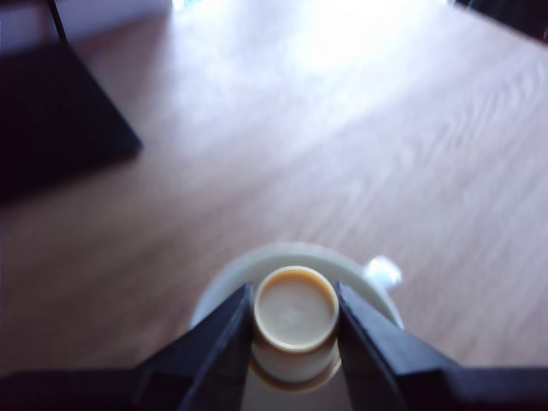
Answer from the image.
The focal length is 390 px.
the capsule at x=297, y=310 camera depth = 10.7 cm
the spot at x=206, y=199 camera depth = 28.0 cm
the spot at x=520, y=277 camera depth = 25.1 cm
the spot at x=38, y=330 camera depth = 21.4 cm
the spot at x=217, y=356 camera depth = 8.8 cm
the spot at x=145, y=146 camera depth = 30.9 cm
